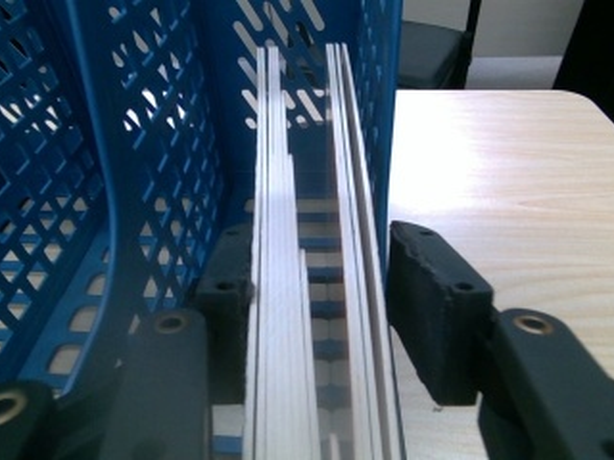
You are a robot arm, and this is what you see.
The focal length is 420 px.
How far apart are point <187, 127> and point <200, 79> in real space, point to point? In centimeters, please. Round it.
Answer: 4 cm
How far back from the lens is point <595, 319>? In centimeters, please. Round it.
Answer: 23 cm
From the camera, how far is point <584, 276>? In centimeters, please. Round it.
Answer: 25 cm
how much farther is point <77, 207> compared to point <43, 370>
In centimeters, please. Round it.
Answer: 6 cm
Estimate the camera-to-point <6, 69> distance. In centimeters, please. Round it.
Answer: 19 cm
